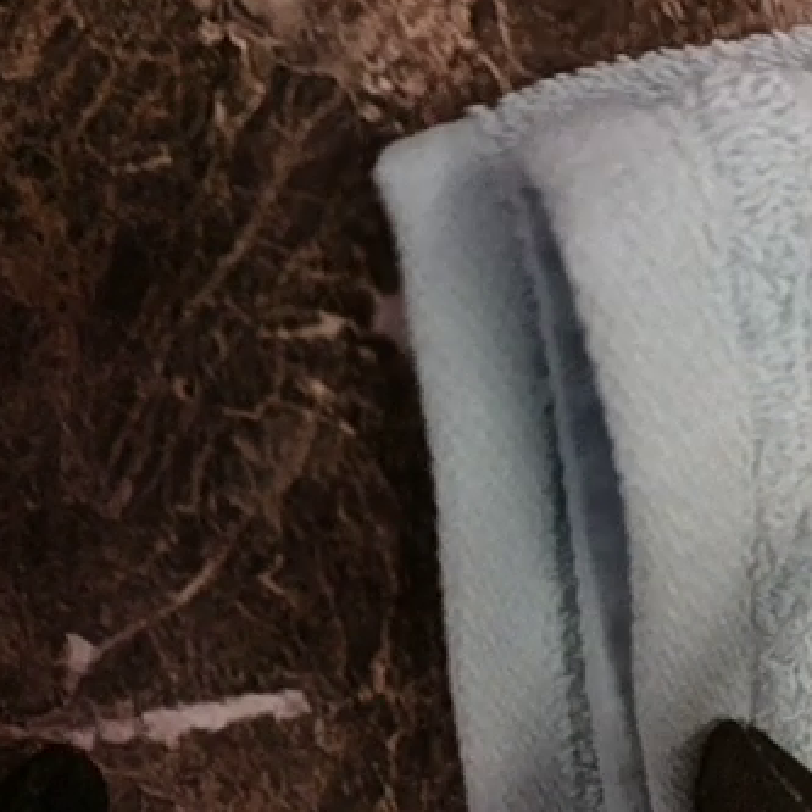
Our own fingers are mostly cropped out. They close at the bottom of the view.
Operator: What distance along the pointing axis separates the jaws from the towel @ x=798, y=342 in m? Number only.
Robot: 0.018
Operator: For the hand to aim right at the towel @ x=798, y=342, up or down according to its camera?
Robot: up
Operator: Relative to the gripper, how far over to the left or right is the towel @ x=798, y=342 in m? Number only. Count right as positive.
Robot: 0.045
